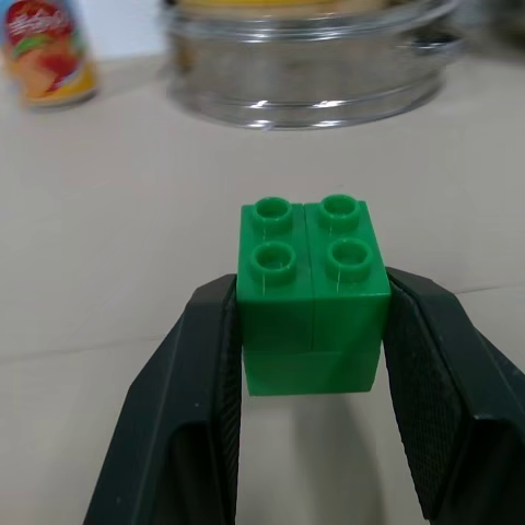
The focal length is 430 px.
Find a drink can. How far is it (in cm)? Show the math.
Position in the image: (38, 38)
Edge pixels: (1, 62), (81, 31)
Apparent size = √((81 - 1)² + (62 - 31)²) = 86 px
Actual size ≈ 6.3 cm
Depth = focal length · actual size / apparent size = 430 · 6.3 / 86 = 31.5 cm
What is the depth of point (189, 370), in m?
0.066
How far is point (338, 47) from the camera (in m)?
0.264
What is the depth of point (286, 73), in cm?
27.2
